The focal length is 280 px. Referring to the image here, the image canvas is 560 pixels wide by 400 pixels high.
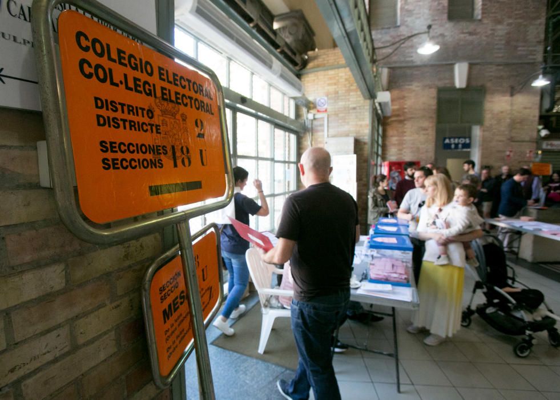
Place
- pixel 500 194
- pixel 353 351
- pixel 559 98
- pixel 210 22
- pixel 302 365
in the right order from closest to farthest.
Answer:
pixel 302 365 → pixel 353 351 → pixel 210 22 → pixel 500 194 → pixel 559 98

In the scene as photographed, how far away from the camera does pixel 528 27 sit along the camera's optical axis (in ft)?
28.6

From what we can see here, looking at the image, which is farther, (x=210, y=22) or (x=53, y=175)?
(x=210, y=22)

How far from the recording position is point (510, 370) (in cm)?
249

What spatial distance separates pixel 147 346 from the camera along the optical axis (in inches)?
34.6

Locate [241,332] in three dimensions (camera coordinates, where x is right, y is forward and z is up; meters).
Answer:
(-0.42, 3.06, -1.43)

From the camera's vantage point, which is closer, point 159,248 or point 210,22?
point 159,248

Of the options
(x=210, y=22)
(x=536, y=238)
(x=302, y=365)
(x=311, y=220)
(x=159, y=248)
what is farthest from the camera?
(x=536, y=238)

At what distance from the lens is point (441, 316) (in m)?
2.78

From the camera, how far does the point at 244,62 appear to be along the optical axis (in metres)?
4.55

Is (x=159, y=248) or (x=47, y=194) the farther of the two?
(x=159, y=248)

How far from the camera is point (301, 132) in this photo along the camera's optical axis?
7.68m

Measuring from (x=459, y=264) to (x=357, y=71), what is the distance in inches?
131

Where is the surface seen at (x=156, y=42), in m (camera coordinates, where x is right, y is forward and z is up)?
(-0.30, 0.68, 0.38)

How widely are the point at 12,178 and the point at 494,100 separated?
1176 cm

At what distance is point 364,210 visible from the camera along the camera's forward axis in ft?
24.9

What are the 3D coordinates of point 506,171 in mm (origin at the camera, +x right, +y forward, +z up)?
(5977, 7484, 745)

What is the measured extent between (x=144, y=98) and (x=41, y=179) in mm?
293

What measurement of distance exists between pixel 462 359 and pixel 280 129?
5.45 metres

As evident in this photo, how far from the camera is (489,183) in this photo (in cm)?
679

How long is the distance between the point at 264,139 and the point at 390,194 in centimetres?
332

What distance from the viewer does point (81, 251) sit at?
0.72 metres

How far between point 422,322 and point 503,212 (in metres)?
4.36
